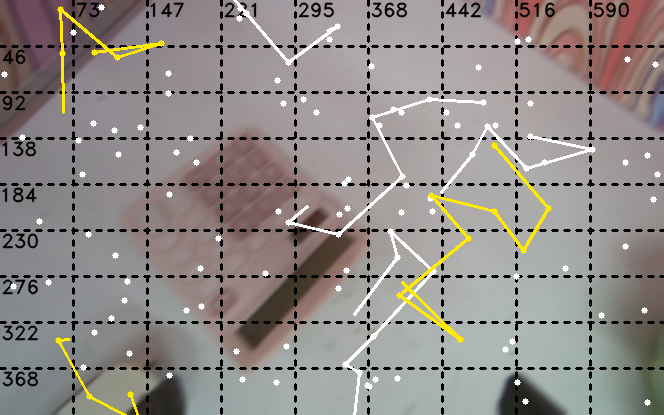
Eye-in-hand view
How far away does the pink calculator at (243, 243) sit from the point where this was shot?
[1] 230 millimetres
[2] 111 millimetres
[1] 230 millimetres
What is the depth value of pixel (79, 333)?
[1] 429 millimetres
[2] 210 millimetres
[2] 210 millimetres
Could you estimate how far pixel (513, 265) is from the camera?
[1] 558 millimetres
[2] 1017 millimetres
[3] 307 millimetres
[3] 307 millimetres
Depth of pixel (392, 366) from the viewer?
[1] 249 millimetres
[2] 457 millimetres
[1] 249 millimetres
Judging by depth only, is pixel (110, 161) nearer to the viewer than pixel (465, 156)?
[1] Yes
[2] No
[1] Yes
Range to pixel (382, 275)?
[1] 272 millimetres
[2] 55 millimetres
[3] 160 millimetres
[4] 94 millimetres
[1] 272 millimetres
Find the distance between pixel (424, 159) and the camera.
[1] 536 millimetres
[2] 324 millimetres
[2] 324 millimetres
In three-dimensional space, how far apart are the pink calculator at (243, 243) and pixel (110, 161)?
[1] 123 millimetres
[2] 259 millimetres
[1] 123 millimetres
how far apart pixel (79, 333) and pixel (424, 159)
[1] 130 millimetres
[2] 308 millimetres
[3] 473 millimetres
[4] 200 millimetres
[2] 308 millimetres
